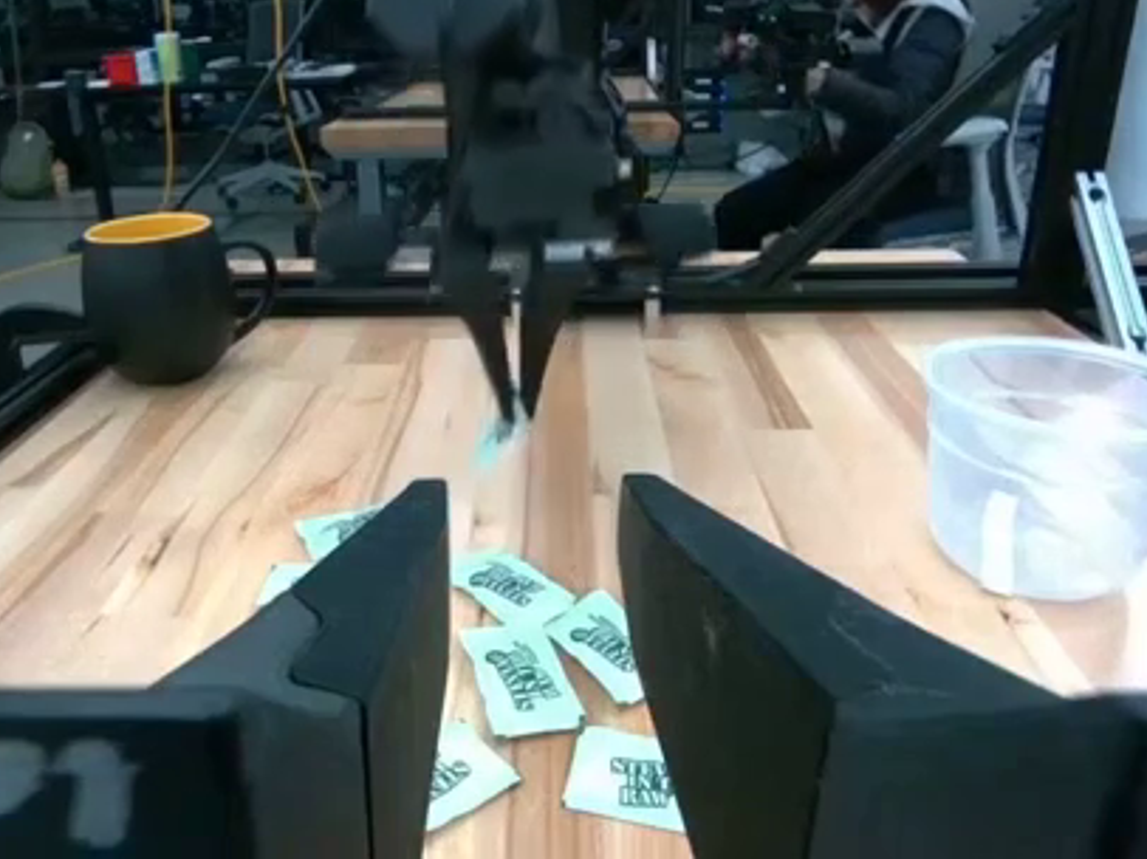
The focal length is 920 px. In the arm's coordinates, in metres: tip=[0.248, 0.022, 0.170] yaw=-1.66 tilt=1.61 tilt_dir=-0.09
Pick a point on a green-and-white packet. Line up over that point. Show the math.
Green-and-white packet: at (529, 699)
Going straight down, the gripper lands: below the picture
Gap right in the picture ~ 0.008 m
Gap up in the picture ~ 0.185 m
Picture right, in the arm's axes = (cos(yaw), sin(yaw)) = (cos(-1.66), sin(-1.66)) = (-0.089, -0.996)
Picture up, in the arm's axes = (-sin(yaw), cos(yaw)) = (0.996, -0.089)
Move = gap right * picture right + gap up * picture up = 0.008 * (-0.089, -0.996) + 0.185 * (0.996, -0.089) = (0.184, -0.024) m
Goal = tip + move = (0.248, 0.022) + (0.184, -0.024) = (0.432, -0.002) m
Distance to move = sqrt(0.184**2 + (-0.024)**2) = 0.186 m
Already lined up (within 0.02 m)? 0.186 >= 0.02, so no
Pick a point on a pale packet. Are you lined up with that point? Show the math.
Pale packet: at (512, 589)
Going straight down, the gripper lands: below the picture
Gap right in the picture ~ 0.004 m
Gap up in the picture ~ 0.255 m
Picture right, in the arm's axes = (cos(yaw), sin(yaw)) = (cos(-1.66), sin(-1.66)) = (-0.089, -0.996)
Picture up, in the arm's axes = (-sin(yaw), cos(yaw)) = (0.996, -0.089)
Move = gap right * picture right + gap up * picture up = 0.004 * (-0.089, -0.996) + 0.255 * (0.996, -0.089) = (0.254, -0.027) m
Goal = tip + move = (0.248, 0.022) + (0.254, -0.027) = (0.502, -0.005) m
Distance to move = sqrt(0.254**2 + (-0.027)**2) = 0.255 m
Lined up (within 0.02 m)? 0.255 >= 0.02, so no
